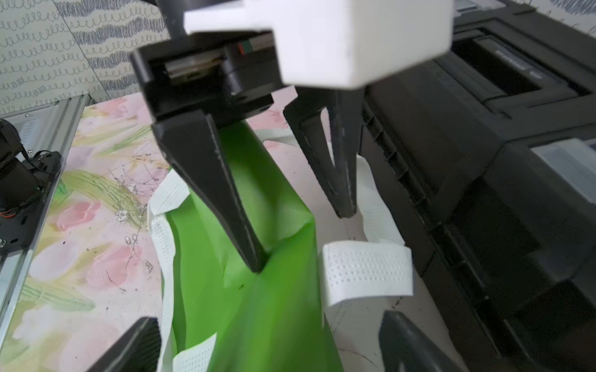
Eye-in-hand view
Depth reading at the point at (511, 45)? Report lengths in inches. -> ~11.3 inches
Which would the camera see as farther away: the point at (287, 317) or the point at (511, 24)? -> The point at (511, 24)
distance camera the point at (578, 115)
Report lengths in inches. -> ~8.6 inches
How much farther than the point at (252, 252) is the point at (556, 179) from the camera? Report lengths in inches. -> ~2.1 inches
